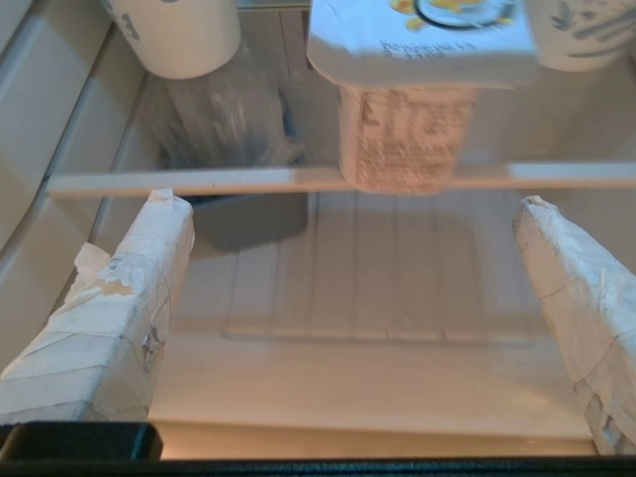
- camera-to-spot at pixel (289, 330) distance (cm): 30.1
- distance camera to the cup at (407, 126) (cm): 14.1
- the spot at pixel (491, 152) camera distance (cm): 35.3
- the spot at pixel (293, 246) depth from viewpoint (cm): 33.1
